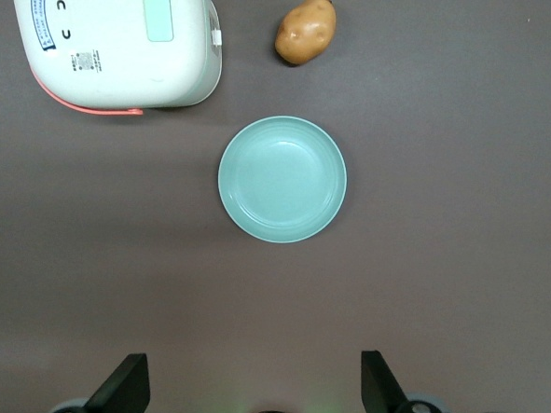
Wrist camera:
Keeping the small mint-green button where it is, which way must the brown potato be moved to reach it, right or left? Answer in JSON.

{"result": "left"}

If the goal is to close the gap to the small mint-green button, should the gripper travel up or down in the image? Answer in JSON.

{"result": "up"}

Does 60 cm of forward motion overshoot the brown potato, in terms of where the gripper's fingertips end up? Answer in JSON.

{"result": true}

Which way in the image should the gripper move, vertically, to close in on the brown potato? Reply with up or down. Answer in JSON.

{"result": "up"}

